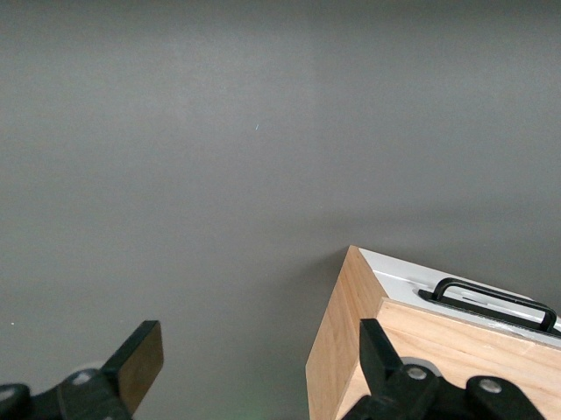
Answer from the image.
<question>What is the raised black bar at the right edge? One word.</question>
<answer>Handle</answer>
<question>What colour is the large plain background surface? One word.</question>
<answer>Grey</answer>
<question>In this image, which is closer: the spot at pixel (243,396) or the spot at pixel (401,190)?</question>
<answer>The spot at pixel (401,190)</answer>
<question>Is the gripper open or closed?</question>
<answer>It is open</answer>
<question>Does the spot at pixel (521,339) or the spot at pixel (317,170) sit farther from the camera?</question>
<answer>The spot at pixel (317,170)</answer>
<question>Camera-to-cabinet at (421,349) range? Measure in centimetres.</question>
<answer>40.3 centimetres</answer>
